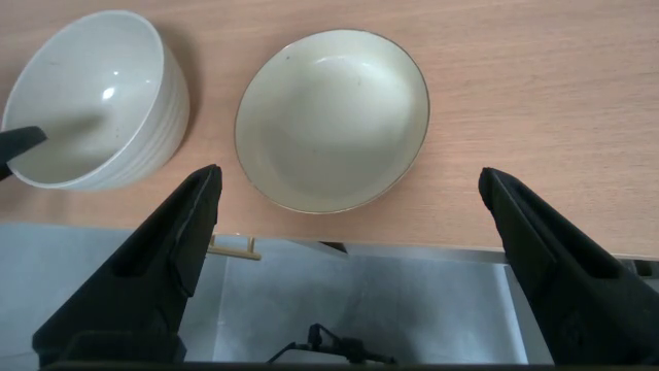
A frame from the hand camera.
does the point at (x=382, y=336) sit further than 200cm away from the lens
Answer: Nope
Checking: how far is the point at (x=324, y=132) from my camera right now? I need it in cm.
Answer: I'd say 28.7cm.
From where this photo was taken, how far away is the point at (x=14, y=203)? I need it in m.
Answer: I'd say 0.358m.
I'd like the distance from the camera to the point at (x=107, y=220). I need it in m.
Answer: The point at (x=107, y=220) sits about 0.316m away.
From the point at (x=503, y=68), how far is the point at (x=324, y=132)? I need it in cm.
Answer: It's about 15.0cm.
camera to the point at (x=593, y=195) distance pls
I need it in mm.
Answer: The depth is 217mm.
